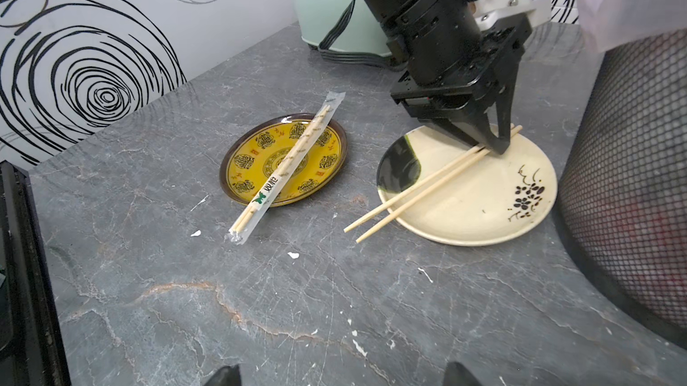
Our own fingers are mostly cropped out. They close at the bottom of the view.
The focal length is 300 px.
Prompt: Camera distance of the yellow plate at (240, 161) (m)?
Response: 0.369 meters

Prompt: does the tool need to go right to center on the unopened sleeve at (286, 170)
Response: No

Prompt: What's the remaining forward stroke to the unopened sleeve at (286, 170) (m)?
Response: 0.236 meters

